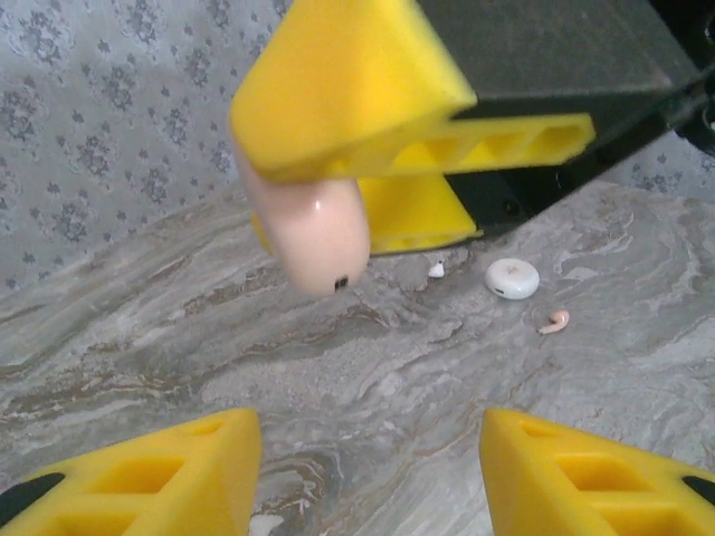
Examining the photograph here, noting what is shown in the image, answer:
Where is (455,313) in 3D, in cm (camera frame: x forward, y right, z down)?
(40.5, 8.5, 4.1)

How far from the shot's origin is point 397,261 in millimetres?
476

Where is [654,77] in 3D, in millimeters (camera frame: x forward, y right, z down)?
(71, 48, -31)

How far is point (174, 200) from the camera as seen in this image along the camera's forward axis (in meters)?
0.63

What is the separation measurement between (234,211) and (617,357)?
47.8 centimetres

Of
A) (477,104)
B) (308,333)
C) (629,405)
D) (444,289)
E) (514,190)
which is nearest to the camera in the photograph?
(477,104)

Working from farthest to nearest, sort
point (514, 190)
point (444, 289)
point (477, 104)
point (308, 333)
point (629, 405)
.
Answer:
point (444, 289), point (308, 333), point (629, 405), point (514, 190), point (477, 104)

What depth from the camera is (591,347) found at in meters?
0.36

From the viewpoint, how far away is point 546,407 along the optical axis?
0.32 metres

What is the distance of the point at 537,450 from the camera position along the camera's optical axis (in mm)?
69

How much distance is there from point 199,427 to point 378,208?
2.83 inches

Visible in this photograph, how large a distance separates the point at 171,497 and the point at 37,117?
0.57 metres

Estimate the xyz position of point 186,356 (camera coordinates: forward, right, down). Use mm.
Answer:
(383, -155, 77)

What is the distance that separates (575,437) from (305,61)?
0.08 meters

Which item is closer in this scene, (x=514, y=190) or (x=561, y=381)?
(x=514, y=190)

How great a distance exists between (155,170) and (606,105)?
62.9 cm

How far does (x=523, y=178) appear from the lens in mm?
132

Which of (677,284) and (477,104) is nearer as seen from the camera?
(477,104)

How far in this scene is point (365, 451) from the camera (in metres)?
0.30

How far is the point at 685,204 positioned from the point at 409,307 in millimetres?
388

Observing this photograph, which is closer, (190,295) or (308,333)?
(308,333)

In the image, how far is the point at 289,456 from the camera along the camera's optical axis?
0.30m

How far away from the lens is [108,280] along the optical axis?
0.48 metres
